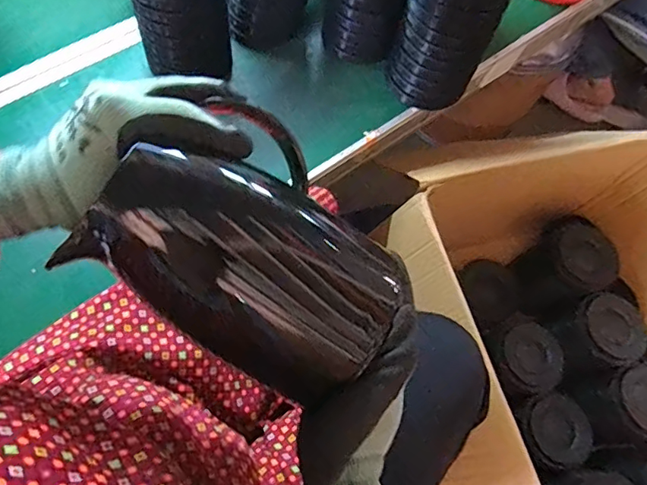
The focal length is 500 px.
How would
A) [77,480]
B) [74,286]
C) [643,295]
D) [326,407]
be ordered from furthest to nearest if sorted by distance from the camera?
[643,295]
[74,286]
[326,407]
[77,480]

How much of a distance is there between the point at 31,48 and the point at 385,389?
0.763 m

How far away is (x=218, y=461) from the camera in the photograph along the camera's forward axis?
38.9cm

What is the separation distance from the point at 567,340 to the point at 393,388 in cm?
77.8

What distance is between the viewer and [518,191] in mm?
1050

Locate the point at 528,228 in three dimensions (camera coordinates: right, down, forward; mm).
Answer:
(430, -30, 1094)

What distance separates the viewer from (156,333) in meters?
0.479

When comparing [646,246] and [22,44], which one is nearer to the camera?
[22,44]

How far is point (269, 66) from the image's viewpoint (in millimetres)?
748

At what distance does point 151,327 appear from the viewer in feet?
1.579

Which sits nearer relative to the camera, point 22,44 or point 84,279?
point 84,279

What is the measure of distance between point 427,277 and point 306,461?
0.449 m

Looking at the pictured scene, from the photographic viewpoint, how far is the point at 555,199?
104.4 centimetres

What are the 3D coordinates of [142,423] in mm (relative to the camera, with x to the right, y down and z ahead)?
(-135, 134, 369)

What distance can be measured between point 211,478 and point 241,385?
154 mm

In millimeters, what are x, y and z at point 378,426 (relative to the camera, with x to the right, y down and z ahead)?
(32, 110, 308)

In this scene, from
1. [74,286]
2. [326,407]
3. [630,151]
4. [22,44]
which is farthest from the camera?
[630,151]

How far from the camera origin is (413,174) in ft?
2.508

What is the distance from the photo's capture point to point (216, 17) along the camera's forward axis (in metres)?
0.662

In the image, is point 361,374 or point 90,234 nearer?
point 90,234

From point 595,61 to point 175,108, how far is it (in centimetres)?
163.2

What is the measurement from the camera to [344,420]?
12.32 inches

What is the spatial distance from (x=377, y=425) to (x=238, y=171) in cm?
18.1
